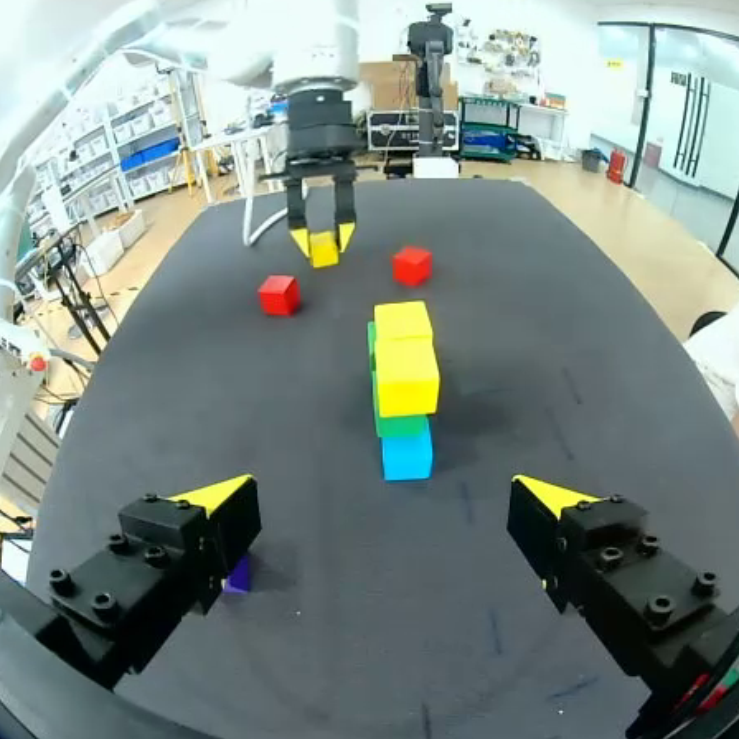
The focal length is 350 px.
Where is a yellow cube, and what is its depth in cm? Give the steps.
Position in the image: (406, 362)
Edge pixels: (406, 339), (410, 414)
Size in the image = sqrt((410 - 406)^2 + (414 - 339)^2) = 75 px
Real size: about 3.9 cm
Distance = focal length * real size / size in the image = 350 * 3.9 / 75 = 18.2 cm
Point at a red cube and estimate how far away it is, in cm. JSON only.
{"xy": [281, 296], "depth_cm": 32.3}
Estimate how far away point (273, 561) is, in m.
0.180
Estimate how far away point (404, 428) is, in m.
0.198
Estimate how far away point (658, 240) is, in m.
2.223
